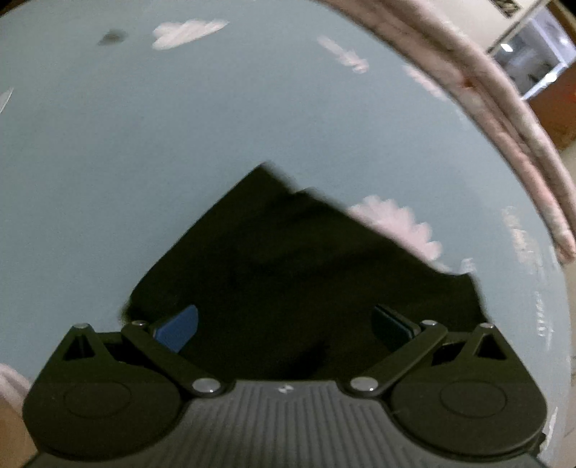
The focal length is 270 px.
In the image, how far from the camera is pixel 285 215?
0.190 meters

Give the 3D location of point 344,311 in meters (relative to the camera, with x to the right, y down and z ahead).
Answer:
(0.042, 0.048, 0.183)

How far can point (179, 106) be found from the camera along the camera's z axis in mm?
205

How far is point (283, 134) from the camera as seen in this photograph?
238 millimetres

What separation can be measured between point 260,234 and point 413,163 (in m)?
0.250

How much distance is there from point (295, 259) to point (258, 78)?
0.214 metres

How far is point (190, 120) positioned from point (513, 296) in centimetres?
52.4

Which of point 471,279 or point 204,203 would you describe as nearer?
point 204,203

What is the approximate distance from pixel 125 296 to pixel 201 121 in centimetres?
15.5

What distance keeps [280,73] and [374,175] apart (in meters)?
0.169

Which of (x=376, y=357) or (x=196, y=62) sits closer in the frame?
(x=376, y=357)

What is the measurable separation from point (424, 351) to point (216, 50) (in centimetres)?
35.0

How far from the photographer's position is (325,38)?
0.395 m

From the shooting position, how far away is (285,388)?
63 millimetres

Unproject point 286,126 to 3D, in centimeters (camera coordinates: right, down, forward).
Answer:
(0.1, -11.4, 24.4)

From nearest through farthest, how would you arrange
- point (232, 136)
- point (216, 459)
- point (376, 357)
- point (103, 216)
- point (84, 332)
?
point (216, 459), point (84, 332), point (103, 216), point (376, 357), point (232, 136)

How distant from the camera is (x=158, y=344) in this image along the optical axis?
0.081m

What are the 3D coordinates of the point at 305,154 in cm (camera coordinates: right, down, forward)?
(1.9, -8.2, 23.8)

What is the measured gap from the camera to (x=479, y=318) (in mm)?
238

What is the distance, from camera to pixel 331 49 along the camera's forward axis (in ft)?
1.233

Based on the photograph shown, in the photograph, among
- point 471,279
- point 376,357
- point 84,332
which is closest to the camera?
point 84,332

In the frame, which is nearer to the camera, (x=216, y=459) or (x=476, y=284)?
(x=216, y=459)

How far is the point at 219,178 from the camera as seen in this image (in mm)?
194
